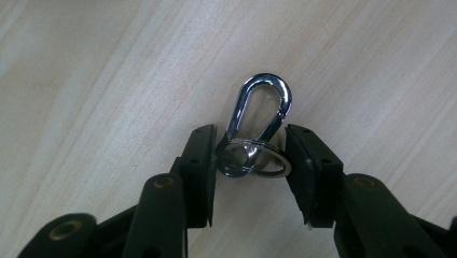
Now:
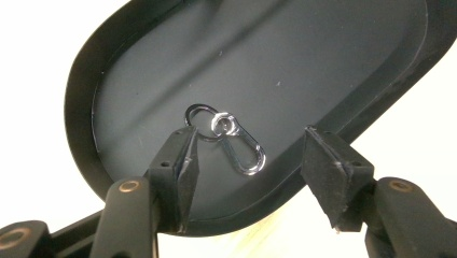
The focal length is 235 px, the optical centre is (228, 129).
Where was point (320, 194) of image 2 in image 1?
on the gripper
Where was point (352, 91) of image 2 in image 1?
out of view
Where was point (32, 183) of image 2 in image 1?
out of view
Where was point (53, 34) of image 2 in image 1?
out of view
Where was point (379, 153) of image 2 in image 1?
out of view
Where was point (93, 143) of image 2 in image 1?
out of view
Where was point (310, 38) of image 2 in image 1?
out of view
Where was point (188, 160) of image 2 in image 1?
on the gripper
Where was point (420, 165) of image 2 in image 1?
out of view
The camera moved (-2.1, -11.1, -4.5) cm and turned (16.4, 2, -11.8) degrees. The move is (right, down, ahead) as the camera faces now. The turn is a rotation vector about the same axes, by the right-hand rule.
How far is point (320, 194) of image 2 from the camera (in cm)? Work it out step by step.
Same point in image 1: it moves with the camera, so can't triangulate
Estimated depth ≈ 8.9 cm
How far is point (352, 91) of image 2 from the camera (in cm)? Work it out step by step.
Same point in image 1: out of view, so can't triangulate
Estimated depth ≈ 17.9 cm
